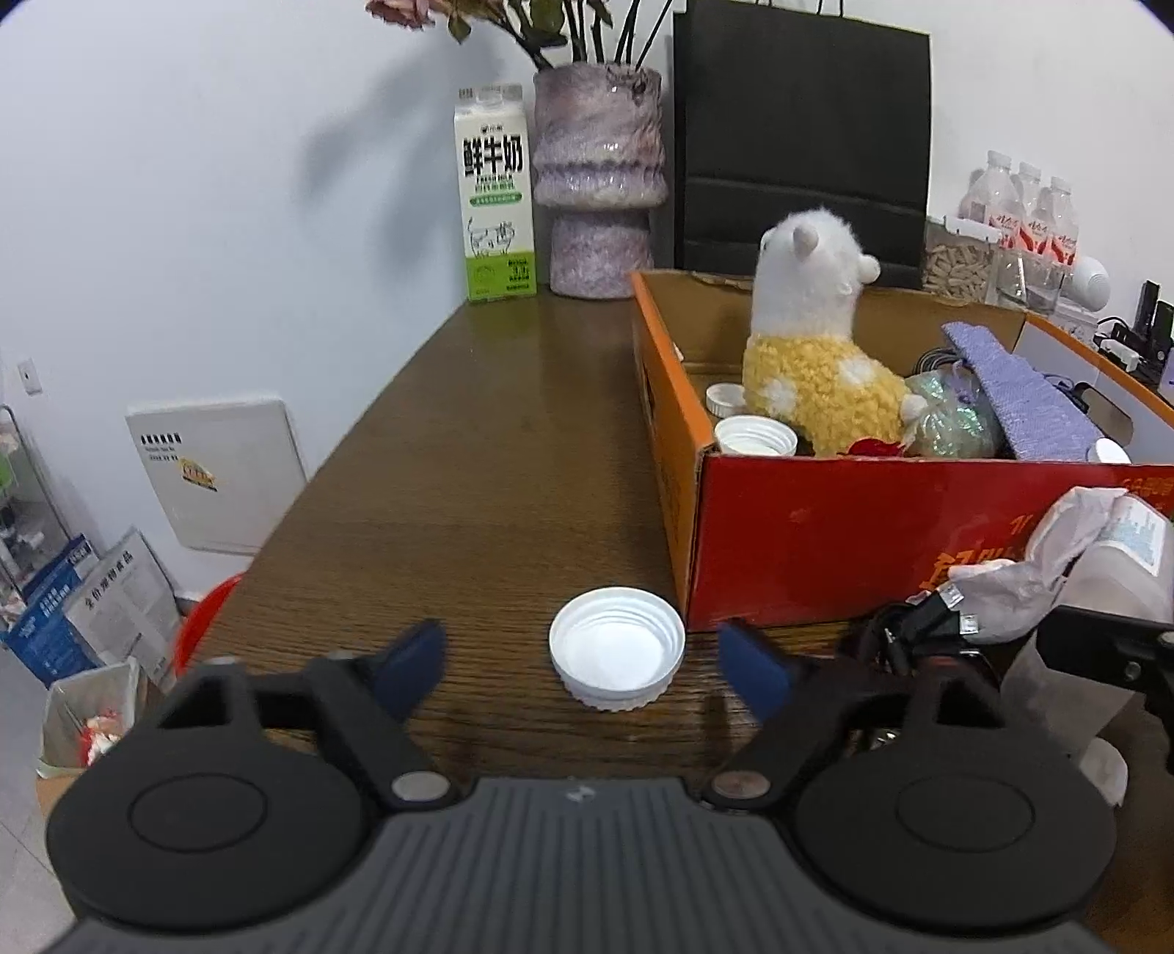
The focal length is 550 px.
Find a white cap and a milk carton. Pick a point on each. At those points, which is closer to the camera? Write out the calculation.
White cap: at (617, 641), depth ≈ 16.1 cm
Milk carton: at (491, 117), depth ≈ 44.2 cm
Depths: 16.1 < 44.2
Closer to the camera: white cap
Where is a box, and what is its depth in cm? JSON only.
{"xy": [772, 541], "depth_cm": 15.3}
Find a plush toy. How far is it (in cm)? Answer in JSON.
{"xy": [805, 376], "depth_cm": 24.6}
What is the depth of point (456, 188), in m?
0.573
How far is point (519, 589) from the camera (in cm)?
20.5
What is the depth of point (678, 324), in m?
0.344
